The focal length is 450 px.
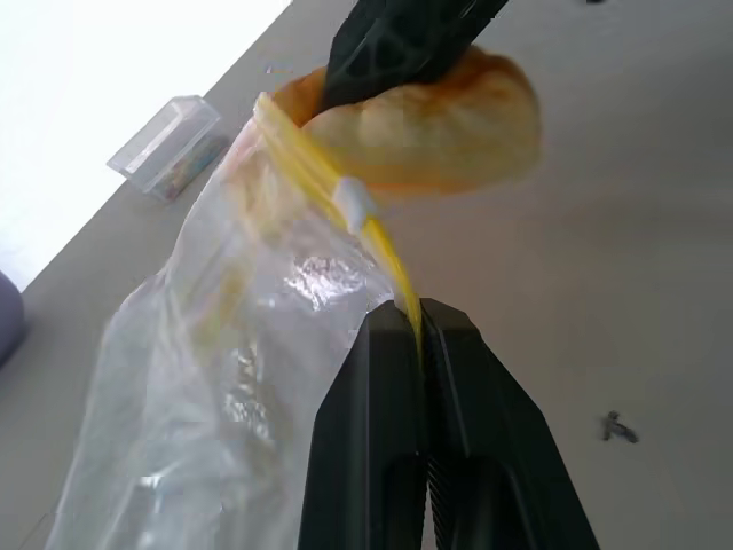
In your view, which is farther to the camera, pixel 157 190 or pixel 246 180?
pixel 157 190

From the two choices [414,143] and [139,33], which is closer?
[414,143]

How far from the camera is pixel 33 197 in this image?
0.718 metres

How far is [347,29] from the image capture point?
0.379ft

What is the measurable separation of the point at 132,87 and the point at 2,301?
454mm

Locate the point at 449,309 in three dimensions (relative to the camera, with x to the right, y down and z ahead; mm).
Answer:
(15, 6, 83)

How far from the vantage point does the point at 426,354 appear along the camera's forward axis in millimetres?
76

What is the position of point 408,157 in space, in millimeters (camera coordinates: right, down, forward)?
(11, -30, 113)

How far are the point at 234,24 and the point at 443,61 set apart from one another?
2.557ft

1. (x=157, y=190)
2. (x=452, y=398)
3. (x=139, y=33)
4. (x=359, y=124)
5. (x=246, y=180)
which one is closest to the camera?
(x=452, y=398)

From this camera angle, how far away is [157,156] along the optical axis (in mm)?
453

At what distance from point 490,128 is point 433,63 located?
2.2 cm

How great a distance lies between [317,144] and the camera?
10.9 centimetres

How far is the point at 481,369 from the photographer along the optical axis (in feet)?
0.225

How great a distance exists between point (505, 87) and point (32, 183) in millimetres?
826

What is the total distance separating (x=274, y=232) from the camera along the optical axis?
5.54 inches

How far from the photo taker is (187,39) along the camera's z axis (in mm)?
733

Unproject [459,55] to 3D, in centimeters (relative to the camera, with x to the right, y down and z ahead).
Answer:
(2.4, -5.7, 11.5)

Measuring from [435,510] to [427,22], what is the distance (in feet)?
0.339

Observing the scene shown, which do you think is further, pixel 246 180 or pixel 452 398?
pixel 246 180

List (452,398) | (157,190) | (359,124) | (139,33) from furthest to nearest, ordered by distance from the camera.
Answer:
(139,33), (157,190), (359,124), (452,398)

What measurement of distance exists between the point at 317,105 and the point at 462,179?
44 millimetres

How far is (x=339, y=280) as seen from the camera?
0.416ft
